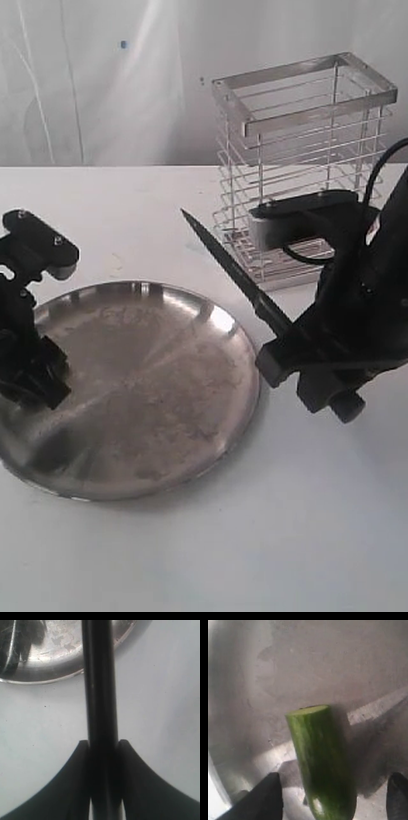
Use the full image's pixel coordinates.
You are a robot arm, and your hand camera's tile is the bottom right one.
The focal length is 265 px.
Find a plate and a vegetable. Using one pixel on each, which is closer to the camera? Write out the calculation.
Plate: at (402, 684), depth ≈ 14.4 cm
Vegetable: at (324, 766), depth ≈ 12.2 cm
Depths: 12.2 < 14.4
Answer: vegetable
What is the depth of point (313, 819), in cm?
14.6
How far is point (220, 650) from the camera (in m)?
0.145
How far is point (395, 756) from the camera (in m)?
0.143
